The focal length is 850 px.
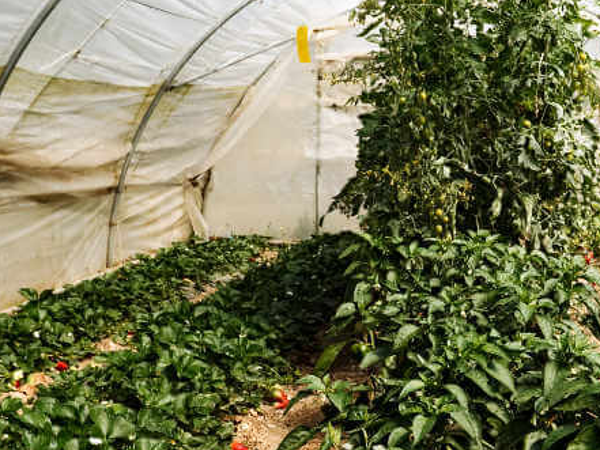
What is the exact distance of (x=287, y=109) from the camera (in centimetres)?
1085

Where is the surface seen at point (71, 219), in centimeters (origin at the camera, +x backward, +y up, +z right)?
(-848, 1, -201)

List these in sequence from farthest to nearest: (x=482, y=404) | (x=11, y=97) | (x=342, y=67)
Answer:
1. (x=342, y=67)
2. (x=11, y=97)
3. (x=482, y=404)

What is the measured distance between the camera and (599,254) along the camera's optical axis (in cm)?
823

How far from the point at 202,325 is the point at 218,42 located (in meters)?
4.04

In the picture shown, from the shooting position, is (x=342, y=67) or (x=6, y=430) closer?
(x=6, y=430)

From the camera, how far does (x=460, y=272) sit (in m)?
4.29

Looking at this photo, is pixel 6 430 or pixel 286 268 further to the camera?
pixel 286 268

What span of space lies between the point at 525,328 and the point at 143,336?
8.24 ft

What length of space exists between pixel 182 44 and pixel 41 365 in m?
3.74

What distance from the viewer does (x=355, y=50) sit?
1045cm

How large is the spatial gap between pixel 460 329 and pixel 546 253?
74.2 inches

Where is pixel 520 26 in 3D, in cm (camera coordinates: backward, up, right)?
(-492, 116, 130)

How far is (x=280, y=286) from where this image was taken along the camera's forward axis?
6.66 m

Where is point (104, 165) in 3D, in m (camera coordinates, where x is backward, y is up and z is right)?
(-8.65, 0.53, -1.75)

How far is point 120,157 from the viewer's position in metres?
8.92

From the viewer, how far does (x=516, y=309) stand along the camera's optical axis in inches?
145

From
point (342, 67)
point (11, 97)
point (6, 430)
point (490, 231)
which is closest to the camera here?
point (6, 430)

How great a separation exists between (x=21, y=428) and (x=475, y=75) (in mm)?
2984

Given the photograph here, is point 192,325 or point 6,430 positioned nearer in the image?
point 6,430

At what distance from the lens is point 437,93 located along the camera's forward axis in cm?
495

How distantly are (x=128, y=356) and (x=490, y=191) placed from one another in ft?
7.73

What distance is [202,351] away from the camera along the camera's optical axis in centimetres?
498
